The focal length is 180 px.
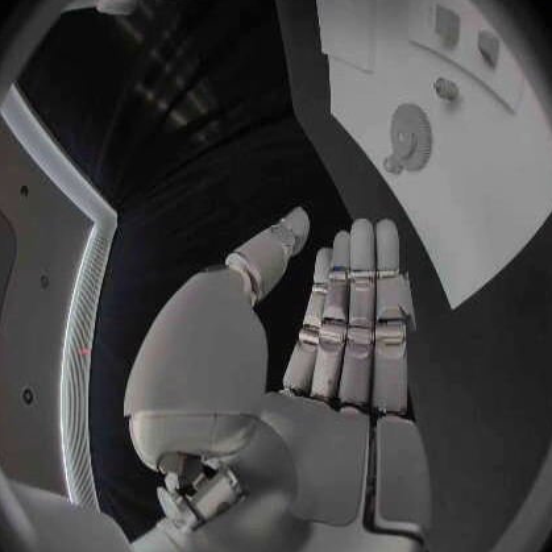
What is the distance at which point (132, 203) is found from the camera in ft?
3.961

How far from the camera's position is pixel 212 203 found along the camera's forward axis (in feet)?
3.196

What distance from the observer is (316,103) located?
1.287 ft

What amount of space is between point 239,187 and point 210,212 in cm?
19.9

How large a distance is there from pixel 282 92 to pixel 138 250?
122.5 cm

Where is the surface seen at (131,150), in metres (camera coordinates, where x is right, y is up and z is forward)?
(-1.026, 0.737, 0.927)

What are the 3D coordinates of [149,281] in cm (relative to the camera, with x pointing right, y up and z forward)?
(-72.7, -1.4, 88.7)

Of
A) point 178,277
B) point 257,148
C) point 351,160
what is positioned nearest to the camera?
point 351,160

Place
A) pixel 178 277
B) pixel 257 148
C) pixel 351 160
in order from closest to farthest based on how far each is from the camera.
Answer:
pixel 351 160 < pixel 178 277 < pixel 257 148

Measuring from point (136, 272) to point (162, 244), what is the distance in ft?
0.793

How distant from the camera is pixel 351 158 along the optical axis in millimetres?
330

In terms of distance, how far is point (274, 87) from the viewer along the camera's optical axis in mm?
906

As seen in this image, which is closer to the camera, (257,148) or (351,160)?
(351,160)

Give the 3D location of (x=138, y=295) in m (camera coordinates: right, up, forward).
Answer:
(-0.803, -0.081, 0.872)

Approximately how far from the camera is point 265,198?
908mm

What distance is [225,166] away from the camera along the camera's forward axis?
3.518 feet

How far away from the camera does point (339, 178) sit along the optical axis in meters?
0.438

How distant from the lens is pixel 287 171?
927 millimetres

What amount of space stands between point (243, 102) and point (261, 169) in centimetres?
39.3

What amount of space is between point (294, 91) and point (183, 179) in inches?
37.18

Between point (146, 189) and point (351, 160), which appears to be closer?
point (351, 160)

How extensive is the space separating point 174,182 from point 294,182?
2.958ft
